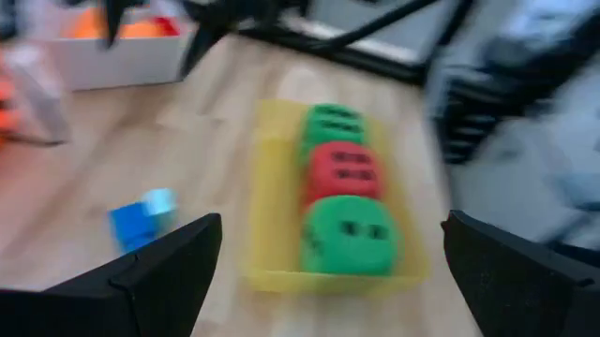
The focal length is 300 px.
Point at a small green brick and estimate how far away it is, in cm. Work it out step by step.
Pixel: (352, 240)
Edge pixels: (351, 273), (355, 197)
Apparent span = √((355 - 351)² + (273 - 197)²) = 76 px
Physical span ≈ 7.7 cm
Depth = focal length × physical span / apparent span = 300 × 7.7 / 76 = 30.4 cm
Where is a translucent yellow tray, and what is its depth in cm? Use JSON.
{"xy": [276, 275], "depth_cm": 26.9}
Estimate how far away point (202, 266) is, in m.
0.09
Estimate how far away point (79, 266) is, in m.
0.29
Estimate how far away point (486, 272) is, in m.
0.08
